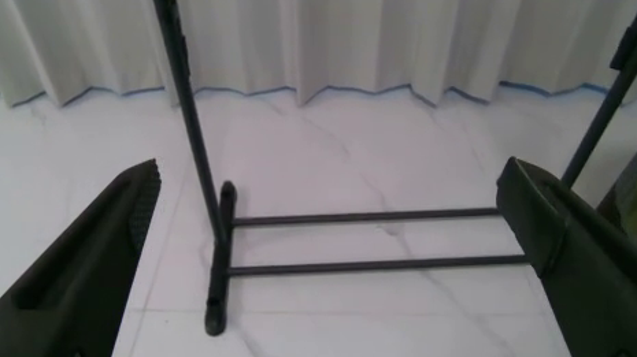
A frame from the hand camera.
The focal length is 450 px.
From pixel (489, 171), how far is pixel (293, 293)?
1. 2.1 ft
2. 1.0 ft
1

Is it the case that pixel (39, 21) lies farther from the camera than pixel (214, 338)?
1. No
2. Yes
2

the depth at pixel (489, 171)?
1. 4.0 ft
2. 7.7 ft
1

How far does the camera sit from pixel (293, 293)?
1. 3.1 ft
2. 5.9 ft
1

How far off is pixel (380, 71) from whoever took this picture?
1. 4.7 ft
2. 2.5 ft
1

